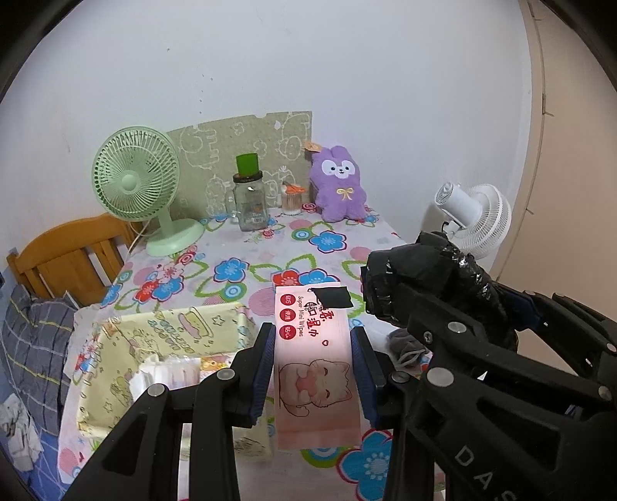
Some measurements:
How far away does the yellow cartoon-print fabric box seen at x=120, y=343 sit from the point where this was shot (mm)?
Depth: 226 mm.
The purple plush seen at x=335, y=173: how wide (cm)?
I'd estimate 12.3 cm.
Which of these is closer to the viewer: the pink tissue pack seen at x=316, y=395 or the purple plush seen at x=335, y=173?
the pink tissue pack
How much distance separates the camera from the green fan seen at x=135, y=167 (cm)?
Looks like 33.6 cm.
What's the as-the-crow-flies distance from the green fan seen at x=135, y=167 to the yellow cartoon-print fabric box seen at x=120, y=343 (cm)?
Just about 32.7 cm.
